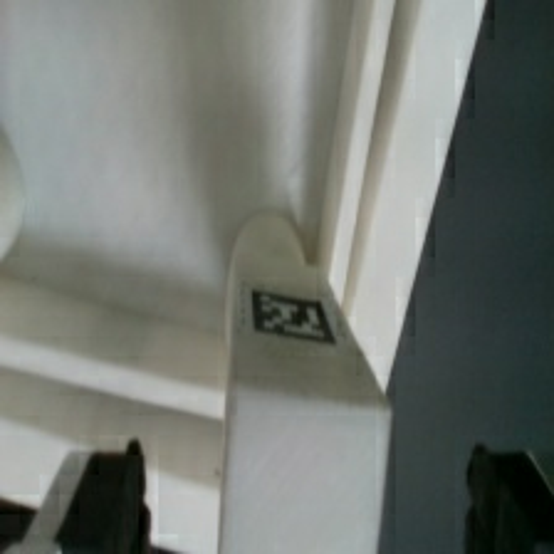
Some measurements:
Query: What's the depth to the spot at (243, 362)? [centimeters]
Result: 8
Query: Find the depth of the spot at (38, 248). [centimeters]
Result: 16
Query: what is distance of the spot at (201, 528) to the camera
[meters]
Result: 0.16
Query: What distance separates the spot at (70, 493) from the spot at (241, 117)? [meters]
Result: 0.10
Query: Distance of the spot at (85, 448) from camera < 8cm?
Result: No
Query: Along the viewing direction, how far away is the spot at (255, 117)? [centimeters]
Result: 15
